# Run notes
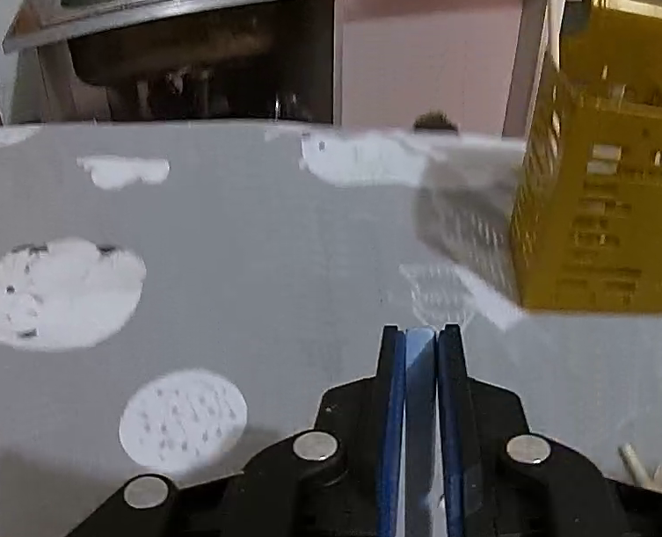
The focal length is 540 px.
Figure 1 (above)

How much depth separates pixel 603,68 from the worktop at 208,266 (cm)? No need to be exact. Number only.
6
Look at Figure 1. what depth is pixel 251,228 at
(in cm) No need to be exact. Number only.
35
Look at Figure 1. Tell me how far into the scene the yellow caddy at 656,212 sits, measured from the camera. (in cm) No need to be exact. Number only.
24
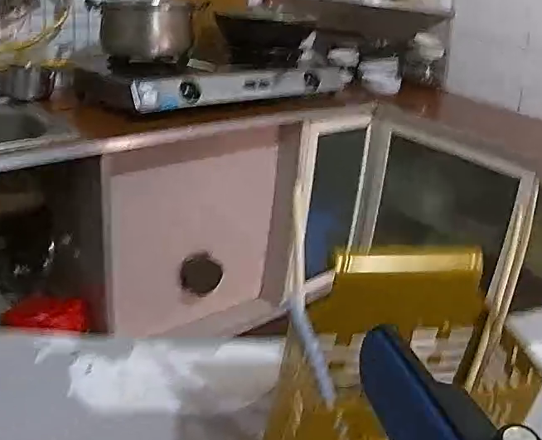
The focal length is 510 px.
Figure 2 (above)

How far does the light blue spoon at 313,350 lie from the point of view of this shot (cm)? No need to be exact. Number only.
28
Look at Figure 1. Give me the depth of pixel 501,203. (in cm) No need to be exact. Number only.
36
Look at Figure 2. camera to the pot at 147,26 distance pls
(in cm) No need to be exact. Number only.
115
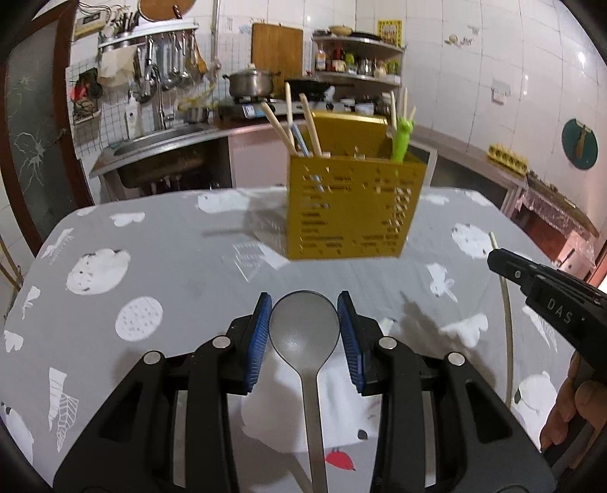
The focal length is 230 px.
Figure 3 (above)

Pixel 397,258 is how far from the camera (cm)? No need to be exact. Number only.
30
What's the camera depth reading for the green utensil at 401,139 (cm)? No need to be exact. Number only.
26
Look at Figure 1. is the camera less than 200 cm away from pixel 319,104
yes
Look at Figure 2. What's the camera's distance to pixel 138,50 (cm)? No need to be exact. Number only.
117
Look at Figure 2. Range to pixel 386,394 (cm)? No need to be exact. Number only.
10
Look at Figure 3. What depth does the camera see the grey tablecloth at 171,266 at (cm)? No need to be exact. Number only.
26
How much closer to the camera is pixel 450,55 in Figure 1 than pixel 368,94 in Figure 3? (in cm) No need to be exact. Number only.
53
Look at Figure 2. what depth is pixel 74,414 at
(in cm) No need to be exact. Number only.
35
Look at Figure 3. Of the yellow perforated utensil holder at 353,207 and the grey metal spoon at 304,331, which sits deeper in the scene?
yellow perforated utensil holder
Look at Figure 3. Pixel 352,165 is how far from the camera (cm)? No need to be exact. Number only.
22
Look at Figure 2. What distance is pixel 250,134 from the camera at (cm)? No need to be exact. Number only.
131
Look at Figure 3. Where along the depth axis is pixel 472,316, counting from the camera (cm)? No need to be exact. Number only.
22
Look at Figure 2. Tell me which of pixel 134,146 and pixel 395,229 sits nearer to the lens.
pixel 134,146
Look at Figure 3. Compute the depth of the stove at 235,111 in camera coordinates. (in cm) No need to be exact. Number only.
101
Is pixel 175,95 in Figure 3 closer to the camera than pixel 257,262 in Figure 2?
yes
